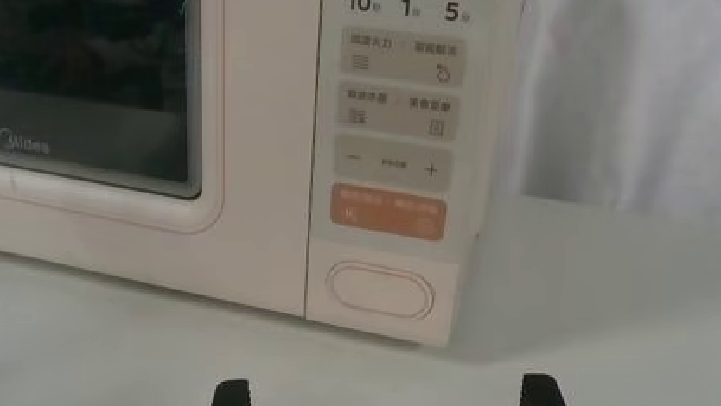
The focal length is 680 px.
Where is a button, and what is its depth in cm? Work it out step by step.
Location: (382, 285)
Edge pixels: (327, 280), (432, 300)
Size in the image = sqrt((432 - 327)^2 + (300 - 280)^2) = 107 px
Real size: about 5.8 cm
Distance = focal length * real size / size in the image = 680 * 5.8 / 107 = 36.9 cm
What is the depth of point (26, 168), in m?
0.404
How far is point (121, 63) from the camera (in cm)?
36.1
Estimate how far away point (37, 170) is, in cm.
40.3
